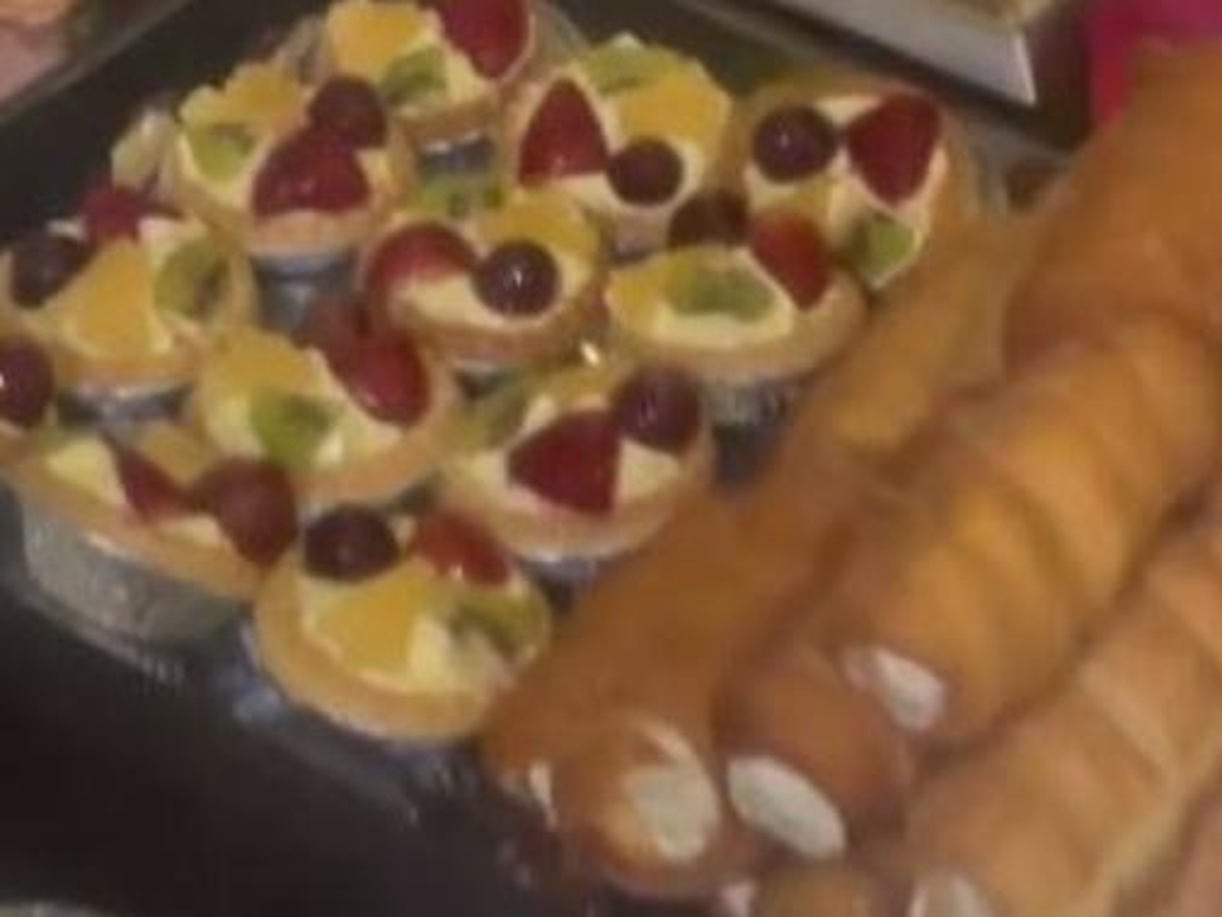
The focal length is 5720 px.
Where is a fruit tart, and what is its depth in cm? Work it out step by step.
Location: (400, 623)
Endpoints: (255, 610), (548, 635)
Size in pixels = √((548 − 255)² + (635 − 610)²) = 294 px
Actual size ≈ 6.8 cm
Depth = focal length × actual size / size in pixels = 5720 × 6.8 / 294 = 132.3 cm
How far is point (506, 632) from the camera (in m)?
1.334
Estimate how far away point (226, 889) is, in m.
1.296
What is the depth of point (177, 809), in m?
1.299
